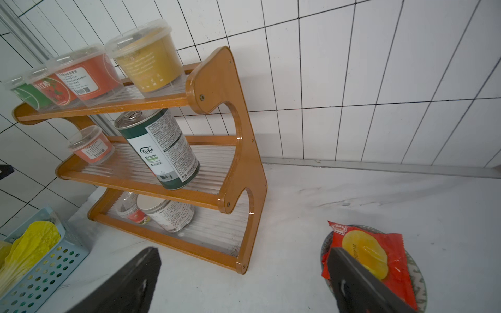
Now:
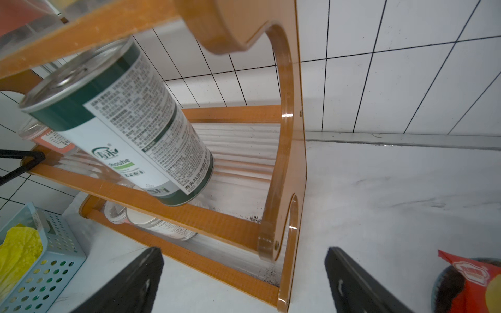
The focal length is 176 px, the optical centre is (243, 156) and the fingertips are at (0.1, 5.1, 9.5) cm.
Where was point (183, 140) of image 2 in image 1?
[183, 149]
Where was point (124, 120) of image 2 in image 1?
[158, 135]
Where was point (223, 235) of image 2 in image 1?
[201, 201]
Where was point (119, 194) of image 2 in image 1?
[137, 184]
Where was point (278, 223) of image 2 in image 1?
[229, 192]
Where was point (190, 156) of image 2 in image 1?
[186, 158]
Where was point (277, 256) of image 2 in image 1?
[229, 212]
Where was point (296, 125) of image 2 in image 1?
[245, 146]
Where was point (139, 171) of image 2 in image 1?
[159, 162]
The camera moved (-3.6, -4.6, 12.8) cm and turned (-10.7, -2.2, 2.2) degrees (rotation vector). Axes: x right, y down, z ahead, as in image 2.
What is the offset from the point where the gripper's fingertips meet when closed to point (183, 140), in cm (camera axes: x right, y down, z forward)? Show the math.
Match in image 1: (183, 149)
Lens distortion: small
With the camera's turn undone = (183, 149) rotated by (10.7, 2.2, -2.2) degrees = (188, 118)
Parallax in y = 118 - 140 = -22 px
Pixels from centre = 118 - 156 = -38 px
Depth = (focal length · move down - pixels from centre · move ahead) / parallax = (176 · (-4.6) - (-38) · 12.8) / (-22) = (-809.6 - (-486.4)) / (-22) = -323.2 / (-22) = 14.7 cm
Right of the camera ≈ -5.1 cm
Down from the camera ≈ -1.2 cm
Offset = (right, down, depth) - fingertips = (-5.1, -1.2, 14.7) - (0.1, 5.1, 9.5) = (-5.2, -6.3, 5.2) cm
Between the fingers? no
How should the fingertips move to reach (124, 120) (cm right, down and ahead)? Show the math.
Match in image 1: (158, 135)
Lens distortion: small
With the camera's turn undone = (158, 135) rotated by (10.7, 2.2, -2.2) degrees = (162, 104)
Parallax in x = 162 - 124 = 38 px
Pixels from centre = 162 - 243 = -81 px
Depth = (focal length · move right - pixels from centre · move ahead) / parallax = (176 · (-3.6) - (-81) · 12.8) / 38 = (-633.6 - (-1036.8)) / 38 = 403.2 / 38 = 10.6 cm
Right of the camera = (x - centre x) · depth / focal length = (124 - 243) · 10.6 / 176 = -7.2 cm
Down from the camera = (y - centre y) · depth / focal length = (120 - 156) · 10.6 / 176 = -2.2 cm
Offset = (right, down, depth) - fingertips = (-7.2, -2.2, 10.6) - (0.1, 5.1, 9.5) = (-7.3, -7.3, 1.1) cm
Between the fingers? no
